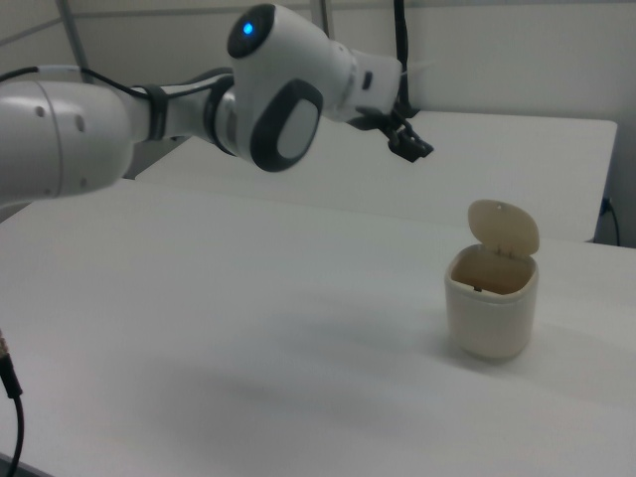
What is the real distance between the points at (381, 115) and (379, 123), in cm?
1.3
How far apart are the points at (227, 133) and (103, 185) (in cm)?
18.1
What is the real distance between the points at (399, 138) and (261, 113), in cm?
22.0
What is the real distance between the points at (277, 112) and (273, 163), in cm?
6.3
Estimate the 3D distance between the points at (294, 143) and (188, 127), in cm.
14.5
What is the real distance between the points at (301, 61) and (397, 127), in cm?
20.6
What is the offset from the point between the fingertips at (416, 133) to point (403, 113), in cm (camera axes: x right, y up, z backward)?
-1.8, 3.2, -1.0
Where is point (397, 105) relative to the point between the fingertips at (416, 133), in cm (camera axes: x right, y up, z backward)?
-3.0, 4.0, 1.0
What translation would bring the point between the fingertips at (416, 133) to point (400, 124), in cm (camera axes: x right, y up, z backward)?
-3.5, -0.1, 7.7
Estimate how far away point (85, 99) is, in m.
0.546
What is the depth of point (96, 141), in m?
0.545
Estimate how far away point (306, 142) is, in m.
0.708
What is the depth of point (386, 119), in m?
0.812
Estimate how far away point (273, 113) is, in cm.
67.4
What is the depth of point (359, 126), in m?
0.816
